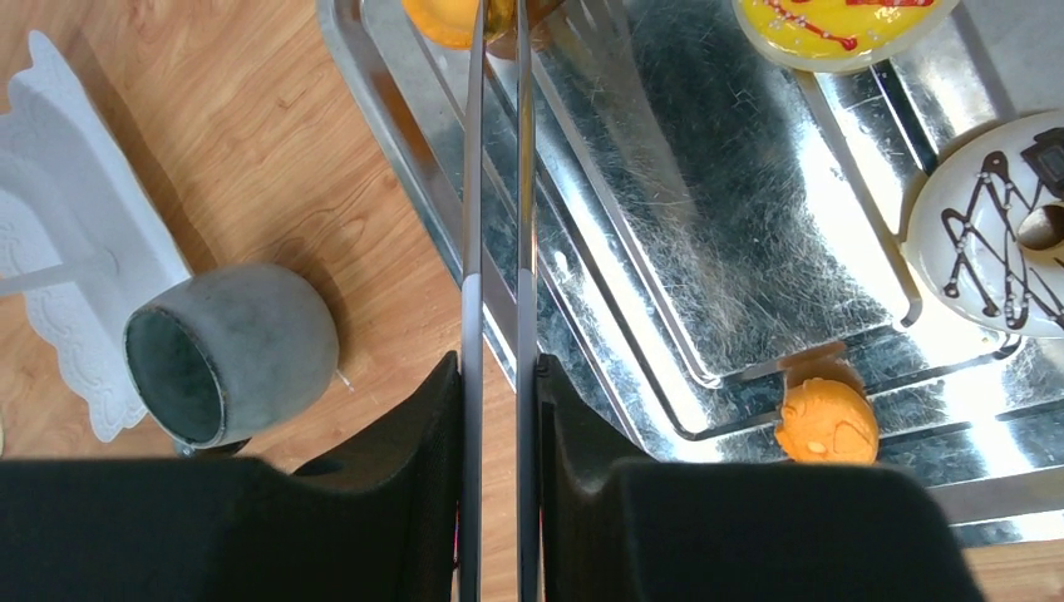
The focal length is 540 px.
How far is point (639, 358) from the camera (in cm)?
25.0
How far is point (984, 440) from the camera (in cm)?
19.9
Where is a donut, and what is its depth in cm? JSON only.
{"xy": [984, 250], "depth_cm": 15.7}
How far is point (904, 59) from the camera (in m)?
0.177
